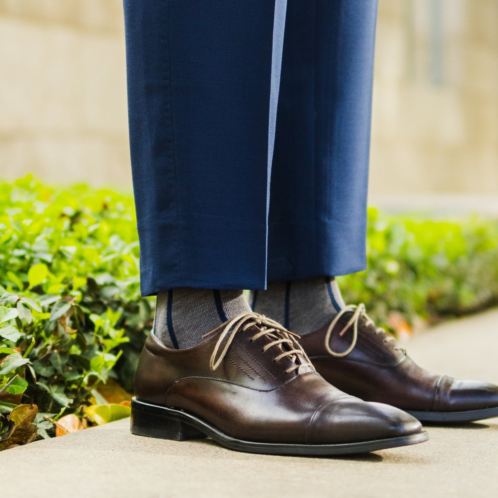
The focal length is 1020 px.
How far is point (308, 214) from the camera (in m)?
1.19
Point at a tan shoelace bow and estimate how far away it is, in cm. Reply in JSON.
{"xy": [265, 331], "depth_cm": 101.9}
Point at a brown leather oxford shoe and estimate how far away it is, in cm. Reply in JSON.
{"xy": [258, 398], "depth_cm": 98.1}
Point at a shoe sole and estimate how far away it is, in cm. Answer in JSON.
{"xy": [202, 429], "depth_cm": 100.8}
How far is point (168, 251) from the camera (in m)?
1.01
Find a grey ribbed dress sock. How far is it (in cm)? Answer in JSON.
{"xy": [193, 314], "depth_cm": 104.2}
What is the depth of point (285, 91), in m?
1.20
